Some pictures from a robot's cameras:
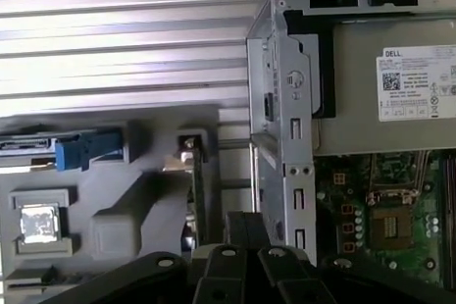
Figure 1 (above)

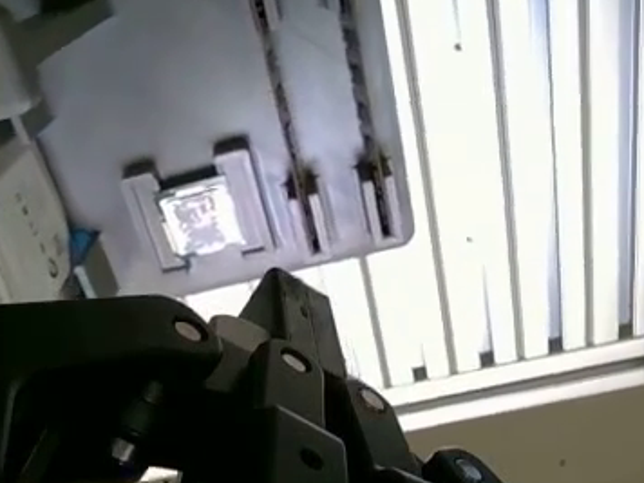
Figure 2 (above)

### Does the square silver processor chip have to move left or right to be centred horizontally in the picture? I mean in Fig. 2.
right

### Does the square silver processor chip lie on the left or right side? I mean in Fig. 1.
left

